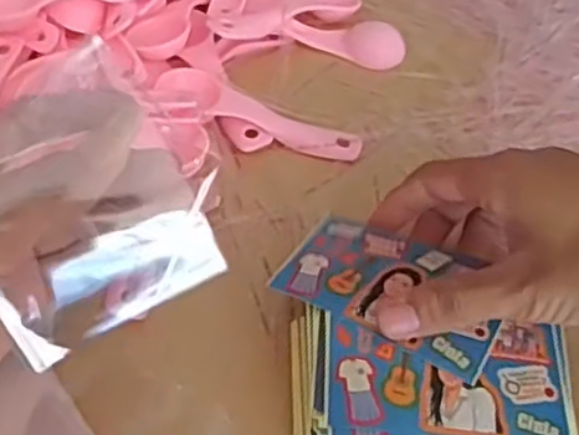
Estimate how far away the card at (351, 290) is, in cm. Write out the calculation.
Endpoints: (297, 247), (495, 343)
Real size ≈ 9.2 cm
Size in pixels = √((495 - 297)² + (343 - 247)²) = 220 px
Focal length ≈ 790 px
Depth = focal length · real size / size in pixels = 790 · 9.2 / 220 = 33.0 cm
